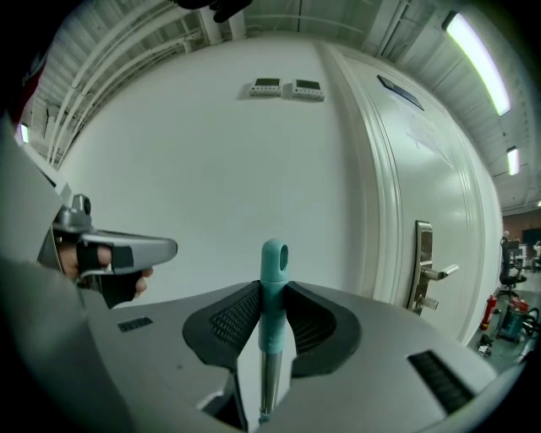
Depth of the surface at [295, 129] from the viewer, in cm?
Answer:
Roughly 24.8 cm.
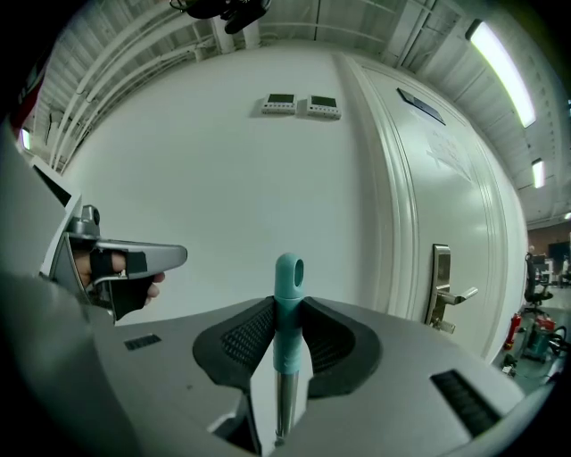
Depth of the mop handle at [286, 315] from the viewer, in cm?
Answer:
Roughly 9.4 cm.
